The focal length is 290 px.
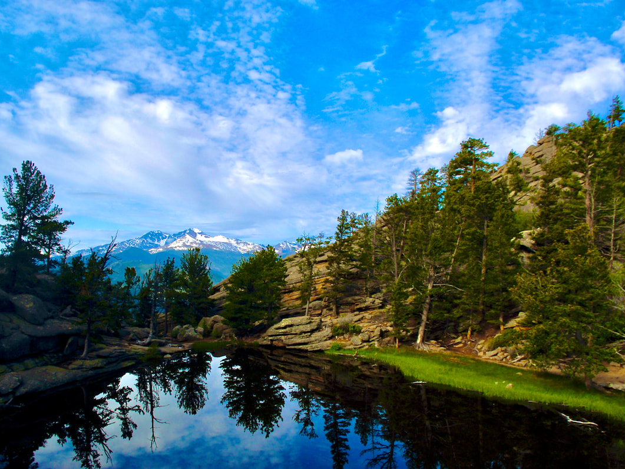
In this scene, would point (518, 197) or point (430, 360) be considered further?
point (518, 197)

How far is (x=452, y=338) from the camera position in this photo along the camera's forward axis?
45782mm

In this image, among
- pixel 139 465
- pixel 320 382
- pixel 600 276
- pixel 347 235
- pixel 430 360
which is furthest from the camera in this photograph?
pixel 347 235

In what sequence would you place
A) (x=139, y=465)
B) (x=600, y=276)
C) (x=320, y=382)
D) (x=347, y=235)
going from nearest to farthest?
(x=139, y=465) < (x=600, y=276) < (x=320, y=382) < (x=347, y=235)

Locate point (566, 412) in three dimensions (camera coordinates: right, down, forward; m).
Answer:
(17.85, 12.52, 20.79)

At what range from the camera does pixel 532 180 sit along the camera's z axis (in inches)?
2729

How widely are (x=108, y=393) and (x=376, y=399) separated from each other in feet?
78.7

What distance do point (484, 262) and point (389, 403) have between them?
93.0ft

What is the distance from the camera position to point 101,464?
48.5 ft

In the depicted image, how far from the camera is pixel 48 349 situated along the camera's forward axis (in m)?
31.2

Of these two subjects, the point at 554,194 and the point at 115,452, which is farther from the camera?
the point at 554,194

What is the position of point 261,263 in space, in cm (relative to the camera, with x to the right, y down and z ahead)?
(-1183, 677, 6676)

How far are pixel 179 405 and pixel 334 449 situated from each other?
14727 millimetres

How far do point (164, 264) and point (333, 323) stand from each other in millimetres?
44311

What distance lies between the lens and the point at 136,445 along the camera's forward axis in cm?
1719

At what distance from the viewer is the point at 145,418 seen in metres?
21.3

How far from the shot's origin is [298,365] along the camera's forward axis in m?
38.0

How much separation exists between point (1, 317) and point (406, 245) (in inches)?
2047

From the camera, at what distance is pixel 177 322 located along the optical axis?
70.2 metres

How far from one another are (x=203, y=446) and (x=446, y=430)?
1443cm

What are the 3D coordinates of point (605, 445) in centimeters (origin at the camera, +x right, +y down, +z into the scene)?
(1541, 1113, 1563)

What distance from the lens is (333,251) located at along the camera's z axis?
204 feet
